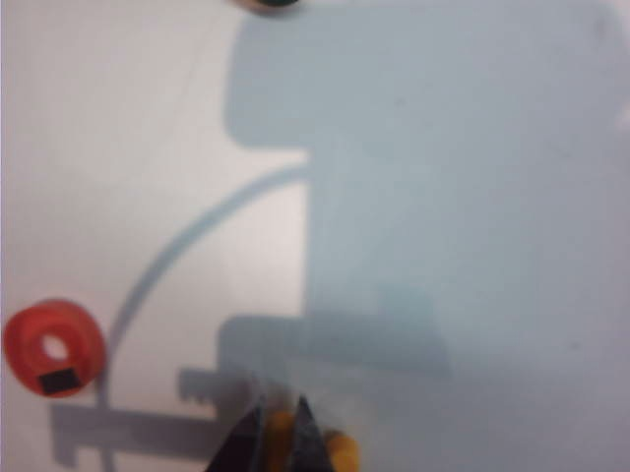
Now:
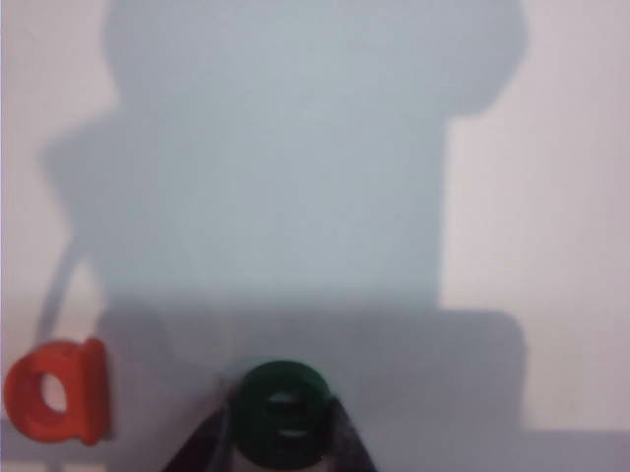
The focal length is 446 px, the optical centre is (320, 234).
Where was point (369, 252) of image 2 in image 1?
out of view
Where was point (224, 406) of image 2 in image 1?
on the gripper
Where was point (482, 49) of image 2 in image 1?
out of view
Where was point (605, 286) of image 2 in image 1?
out of view
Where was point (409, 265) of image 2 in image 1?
out of view
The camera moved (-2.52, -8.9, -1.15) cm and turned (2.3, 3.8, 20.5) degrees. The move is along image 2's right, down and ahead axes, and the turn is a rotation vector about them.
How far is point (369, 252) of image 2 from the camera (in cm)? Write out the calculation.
Match in image 1: out of view, so can't triangulate
Depth ≈ 9.5 cm
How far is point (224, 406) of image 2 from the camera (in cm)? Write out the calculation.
Match in image 1: it moves with the camera, so can't triangulate
Depth ≈ 9.1 cm
